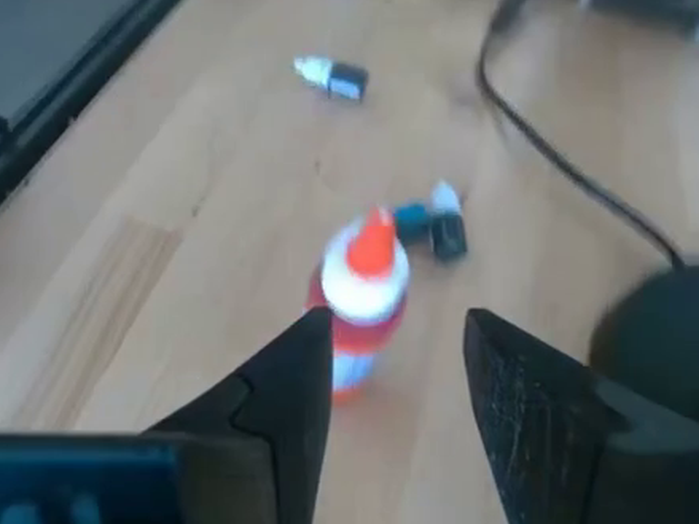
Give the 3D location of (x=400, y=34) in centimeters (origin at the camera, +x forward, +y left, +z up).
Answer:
(38.9, -3.8, 17.1)

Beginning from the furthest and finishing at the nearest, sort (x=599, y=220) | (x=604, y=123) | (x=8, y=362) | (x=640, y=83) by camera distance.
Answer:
(x=640, y=83)
(x=604, y=123)
(x=599, y=220)
(x=8, y=362)

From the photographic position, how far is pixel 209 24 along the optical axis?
1.202ft

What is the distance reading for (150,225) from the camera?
271 mm

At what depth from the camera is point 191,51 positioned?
348mm

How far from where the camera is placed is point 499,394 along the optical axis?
8.6 cm

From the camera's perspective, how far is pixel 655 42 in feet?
1.42

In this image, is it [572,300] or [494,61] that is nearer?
[572,300]

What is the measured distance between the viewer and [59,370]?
0.23 metres

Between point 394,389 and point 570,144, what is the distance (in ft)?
0.72

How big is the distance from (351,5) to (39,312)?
12.21 inches

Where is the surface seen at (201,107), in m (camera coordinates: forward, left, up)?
(0.322, 0.092, 0.096)

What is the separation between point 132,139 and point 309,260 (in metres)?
0.13

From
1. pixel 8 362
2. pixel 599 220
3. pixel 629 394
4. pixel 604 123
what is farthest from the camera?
pixel 604 123

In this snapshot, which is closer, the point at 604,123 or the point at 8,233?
the point at 8,233

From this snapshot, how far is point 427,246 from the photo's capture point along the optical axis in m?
0.29

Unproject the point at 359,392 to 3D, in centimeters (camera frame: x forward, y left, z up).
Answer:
(23.9, -0.4, -6.0)

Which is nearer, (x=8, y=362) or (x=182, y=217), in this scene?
(x=8, y=362)

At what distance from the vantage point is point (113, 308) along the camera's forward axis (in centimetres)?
24.4

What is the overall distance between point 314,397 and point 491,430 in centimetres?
3.2

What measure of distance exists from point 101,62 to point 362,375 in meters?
0.26

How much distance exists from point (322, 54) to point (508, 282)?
20.6 centimetres

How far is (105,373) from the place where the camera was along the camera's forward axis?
0.748 ft
